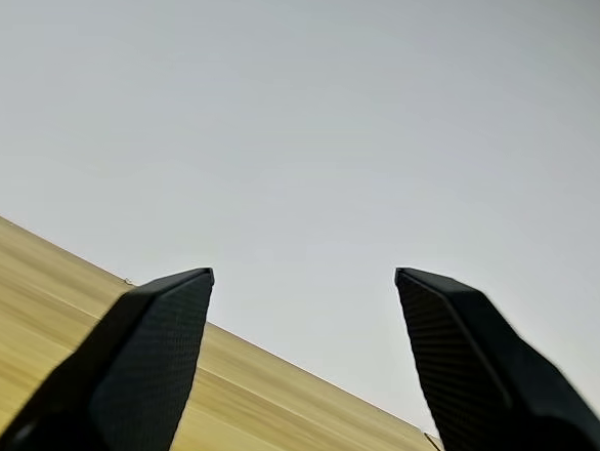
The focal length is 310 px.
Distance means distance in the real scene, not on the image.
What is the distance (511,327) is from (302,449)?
48.0 centimetres

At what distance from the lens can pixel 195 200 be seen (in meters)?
0.72

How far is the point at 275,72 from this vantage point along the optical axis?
71.0 cm

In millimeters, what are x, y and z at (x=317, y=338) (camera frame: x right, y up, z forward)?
(43, -270, 723)

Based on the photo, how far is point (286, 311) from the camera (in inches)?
28.52

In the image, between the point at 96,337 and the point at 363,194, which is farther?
the point at 363,194

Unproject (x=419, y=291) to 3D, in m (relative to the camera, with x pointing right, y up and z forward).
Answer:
(0.032, -0.018, 0.081)

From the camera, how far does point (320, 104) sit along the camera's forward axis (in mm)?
711

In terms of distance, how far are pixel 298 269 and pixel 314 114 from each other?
0.35 metres

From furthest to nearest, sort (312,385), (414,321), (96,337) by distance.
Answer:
(312,385) → (414,321) → (96,337)

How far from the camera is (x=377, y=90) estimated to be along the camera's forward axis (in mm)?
702

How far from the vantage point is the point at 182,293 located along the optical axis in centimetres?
8.0

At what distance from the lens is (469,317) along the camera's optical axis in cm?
6.2

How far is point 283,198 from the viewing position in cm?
72.2

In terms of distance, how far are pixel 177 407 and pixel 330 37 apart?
775 mm

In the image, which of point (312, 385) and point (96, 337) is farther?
point (312, 385)

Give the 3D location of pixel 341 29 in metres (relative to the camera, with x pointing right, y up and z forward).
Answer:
(0.090, 0.420, 0.699)

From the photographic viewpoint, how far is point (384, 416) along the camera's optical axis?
0.70 m

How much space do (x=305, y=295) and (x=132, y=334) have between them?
679mm

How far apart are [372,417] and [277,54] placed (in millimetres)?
824

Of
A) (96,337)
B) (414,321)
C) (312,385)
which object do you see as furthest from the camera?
(312,385)

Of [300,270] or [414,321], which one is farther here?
[300,270]

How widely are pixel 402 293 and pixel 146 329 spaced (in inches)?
2.80
